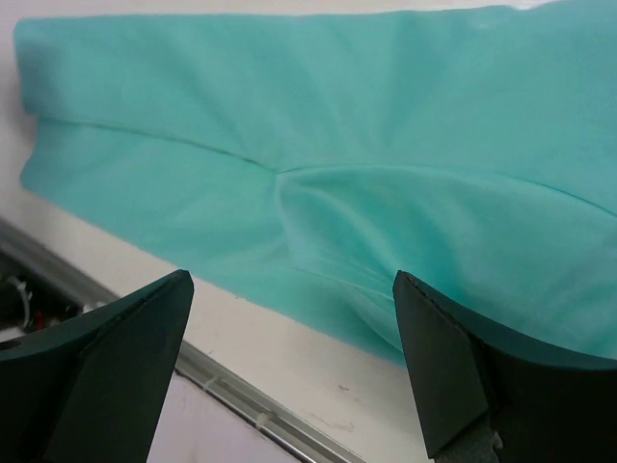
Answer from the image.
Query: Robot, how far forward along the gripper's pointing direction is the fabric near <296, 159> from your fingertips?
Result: 13.0 cm.
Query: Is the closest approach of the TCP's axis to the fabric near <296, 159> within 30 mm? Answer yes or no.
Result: No.
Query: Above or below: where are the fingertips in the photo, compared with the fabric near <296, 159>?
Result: Below.
